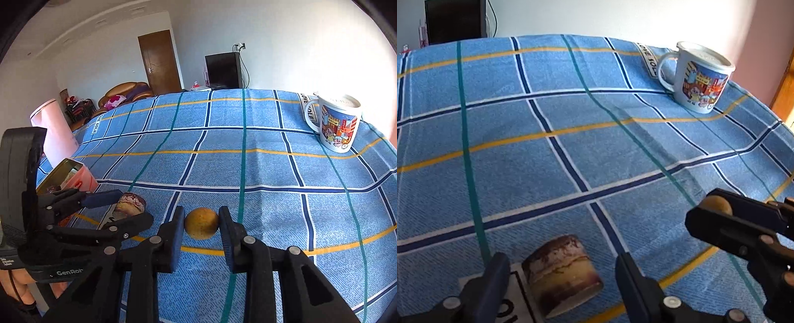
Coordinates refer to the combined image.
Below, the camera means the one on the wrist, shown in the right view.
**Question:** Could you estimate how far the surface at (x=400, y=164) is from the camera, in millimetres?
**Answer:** About 148 millimetres.

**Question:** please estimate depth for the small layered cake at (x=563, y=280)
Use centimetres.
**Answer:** About 8.6 centimetres.

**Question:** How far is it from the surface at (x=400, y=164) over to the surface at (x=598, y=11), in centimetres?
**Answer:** About 117.9 centimetres.

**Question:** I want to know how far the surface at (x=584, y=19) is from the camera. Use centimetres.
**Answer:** About 107.1 centimetres.

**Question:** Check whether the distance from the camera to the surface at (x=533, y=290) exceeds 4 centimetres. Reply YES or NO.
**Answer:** YES.

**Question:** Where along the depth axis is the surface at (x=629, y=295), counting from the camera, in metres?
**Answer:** About 0.086 metres.

